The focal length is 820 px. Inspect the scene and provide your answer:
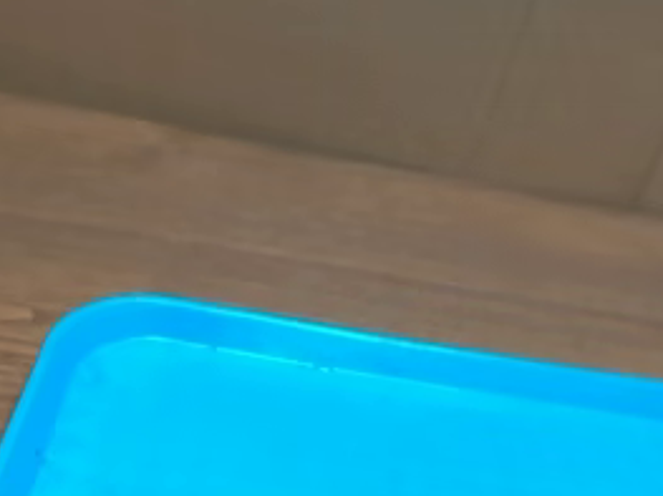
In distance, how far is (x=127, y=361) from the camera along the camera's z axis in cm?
36.4

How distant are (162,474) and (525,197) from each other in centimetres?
39.8

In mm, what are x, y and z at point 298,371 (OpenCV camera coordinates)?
(-16, 58, 385)

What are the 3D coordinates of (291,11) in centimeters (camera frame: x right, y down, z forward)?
(-2.9, -16.6, 57.5)

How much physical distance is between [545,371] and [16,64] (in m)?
0.427

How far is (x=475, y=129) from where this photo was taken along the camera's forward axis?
0.629 metres

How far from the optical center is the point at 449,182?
61.8 cm

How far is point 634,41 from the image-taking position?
59.6cm

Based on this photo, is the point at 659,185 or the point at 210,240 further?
the point at 659,185

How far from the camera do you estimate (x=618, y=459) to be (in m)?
0.382

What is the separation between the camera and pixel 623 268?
1.845ft

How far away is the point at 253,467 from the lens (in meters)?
0.325

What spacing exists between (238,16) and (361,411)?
324 millimetres

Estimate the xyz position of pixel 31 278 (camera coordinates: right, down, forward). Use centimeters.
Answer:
(-15.0, 1.5, 40.3)

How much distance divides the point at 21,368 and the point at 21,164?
19.3 centimetres

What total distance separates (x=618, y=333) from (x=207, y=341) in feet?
0.811

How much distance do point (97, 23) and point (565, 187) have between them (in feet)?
1.243

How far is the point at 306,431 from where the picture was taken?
351 mm

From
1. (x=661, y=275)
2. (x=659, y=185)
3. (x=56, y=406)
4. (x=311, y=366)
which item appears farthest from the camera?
(x=659, y=185)

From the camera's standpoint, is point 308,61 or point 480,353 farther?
point 308,61

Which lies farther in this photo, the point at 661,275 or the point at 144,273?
the point at 661,275

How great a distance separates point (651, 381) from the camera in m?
0.426

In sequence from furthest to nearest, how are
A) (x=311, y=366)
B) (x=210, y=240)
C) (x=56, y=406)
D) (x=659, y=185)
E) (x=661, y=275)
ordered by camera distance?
(x=659, y=185) > (x=661, y=275) > (x=210, y=240) > (x=311, y=366) > (x=56, y=406)
